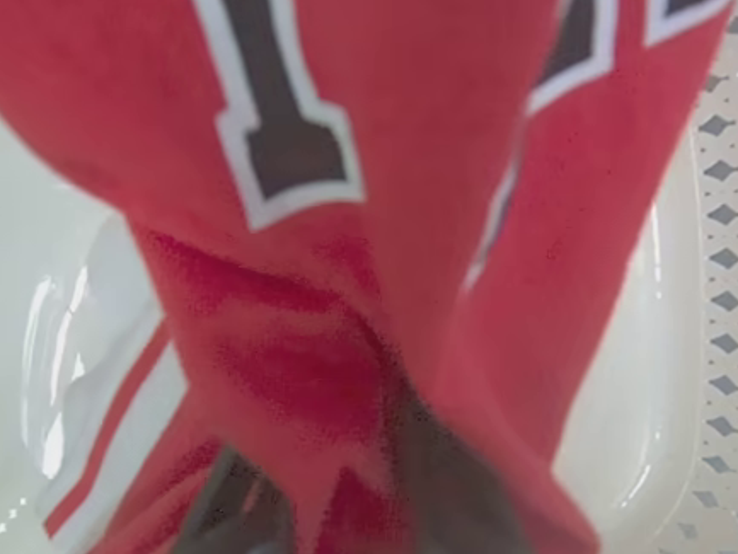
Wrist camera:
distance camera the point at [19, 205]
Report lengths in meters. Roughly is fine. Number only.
0.24
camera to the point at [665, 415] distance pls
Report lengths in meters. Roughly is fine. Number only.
0.27
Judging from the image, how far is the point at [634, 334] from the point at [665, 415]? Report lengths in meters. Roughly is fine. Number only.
0.03
